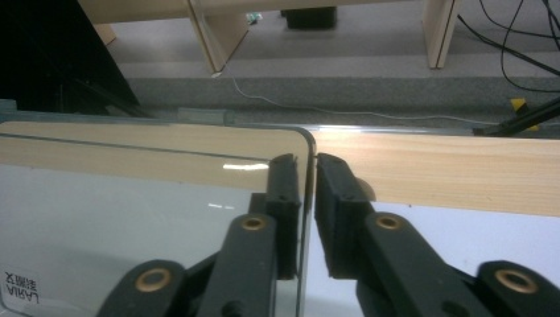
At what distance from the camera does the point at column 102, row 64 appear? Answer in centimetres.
117.4
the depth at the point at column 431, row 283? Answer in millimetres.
51
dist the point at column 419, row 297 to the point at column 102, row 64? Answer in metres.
1.416
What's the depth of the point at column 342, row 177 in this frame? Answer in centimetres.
8.7
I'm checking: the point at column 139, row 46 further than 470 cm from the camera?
No.
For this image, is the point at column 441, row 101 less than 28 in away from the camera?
No.
